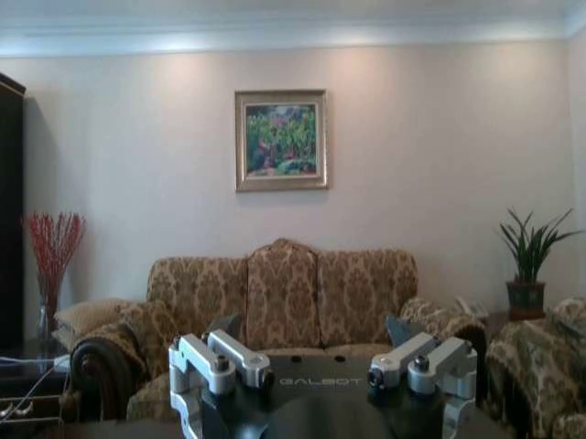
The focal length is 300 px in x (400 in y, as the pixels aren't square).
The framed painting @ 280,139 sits 2658mm from the camera.
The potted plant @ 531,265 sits 2395mm from the camera.
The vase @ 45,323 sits 2315mm from the camera.
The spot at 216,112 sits 2671mm from the camera.
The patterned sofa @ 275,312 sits 2240mm from the camera.
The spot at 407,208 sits 2651mm from the camera.
